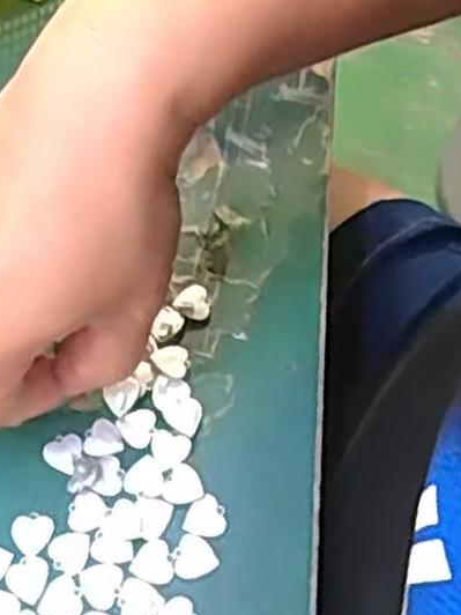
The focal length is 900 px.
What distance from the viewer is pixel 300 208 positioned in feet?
1.078

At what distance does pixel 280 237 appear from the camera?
32.2cm

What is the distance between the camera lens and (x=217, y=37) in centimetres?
22.0

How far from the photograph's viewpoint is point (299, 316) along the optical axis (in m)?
0.309

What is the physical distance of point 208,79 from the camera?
8.81 inches

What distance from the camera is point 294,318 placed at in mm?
308

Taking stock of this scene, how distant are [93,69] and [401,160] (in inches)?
44.07

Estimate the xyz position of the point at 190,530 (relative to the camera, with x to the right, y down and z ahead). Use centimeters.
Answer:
(-1.2, 6.5, 27.5)

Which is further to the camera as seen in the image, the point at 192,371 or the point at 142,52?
the point at 192,371

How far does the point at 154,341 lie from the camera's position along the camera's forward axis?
0.301m

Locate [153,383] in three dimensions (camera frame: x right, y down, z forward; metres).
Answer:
(-0.025, 0.024, 0.296)

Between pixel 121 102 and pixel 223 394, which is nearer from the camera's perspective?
pixel 121 102

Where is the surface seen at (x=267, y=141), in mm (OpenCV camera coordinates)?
(14, -64, 343)

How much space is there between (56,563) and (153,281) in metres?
0.092

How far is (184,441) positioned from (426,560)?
92mm

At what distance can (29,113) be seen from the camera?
0.223 metres

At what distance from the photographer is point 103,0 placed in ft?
0.720

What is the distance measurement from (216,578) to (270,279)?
0.101 metres

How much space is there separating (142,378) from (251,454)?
43 mm

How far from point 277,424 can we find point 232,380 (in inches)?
0.81

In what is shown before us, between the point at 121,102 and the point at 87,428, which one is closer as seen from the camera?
the point at 121,102
